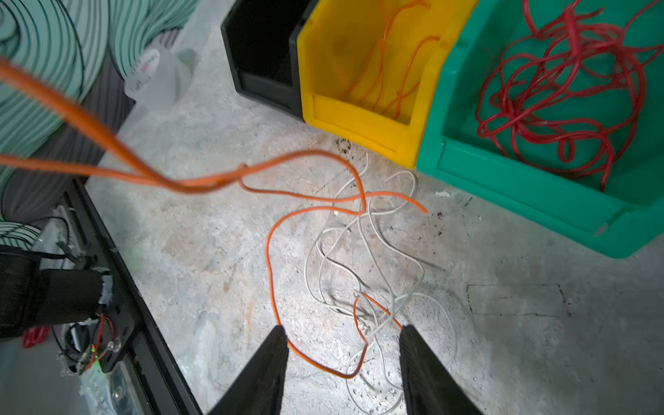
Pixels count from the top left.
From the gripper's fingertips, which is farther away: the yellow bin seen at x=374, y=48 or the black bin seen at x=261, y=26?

The black bin

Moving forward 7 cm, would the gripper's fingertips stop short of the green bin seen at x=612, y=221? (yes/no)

No

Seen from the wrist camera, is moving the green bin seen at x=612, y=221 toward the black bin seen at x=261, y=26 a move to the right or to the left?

Left

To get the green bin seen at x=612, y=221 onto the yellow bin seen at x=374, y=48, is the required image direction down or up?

Up

